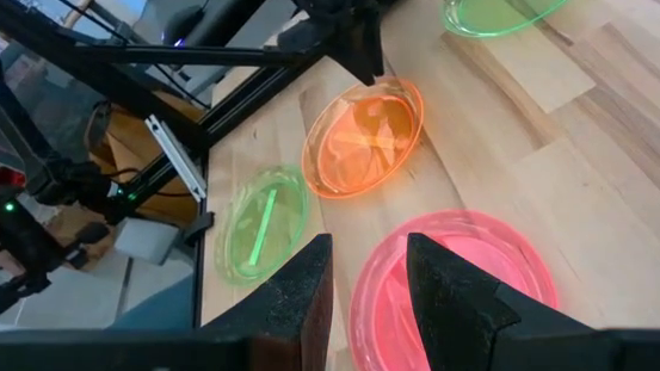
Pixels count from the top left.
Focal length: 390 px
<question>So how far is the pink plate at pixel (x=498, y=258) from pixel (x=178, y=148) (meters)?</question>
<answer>~0.50 m</answer>
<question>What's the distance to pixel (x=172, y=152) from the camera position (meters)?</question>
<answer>About 0.60 m from the camera.</answer>
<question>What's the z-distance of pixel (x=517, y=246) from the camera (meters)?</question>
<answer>Close to 0.28 m.</answer>
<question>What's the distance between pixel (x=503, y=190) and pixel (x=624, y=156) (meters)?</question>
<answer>Best guess: 0.08 m.</answer>
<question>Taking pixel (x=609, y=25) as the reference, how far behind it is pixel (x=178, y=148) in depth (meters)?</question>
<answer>Estimated 0.29 m.</answer>
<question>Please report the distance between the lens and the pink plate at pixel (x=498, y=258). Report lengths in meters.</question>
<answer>Estimated at 0.28 m.</answer>
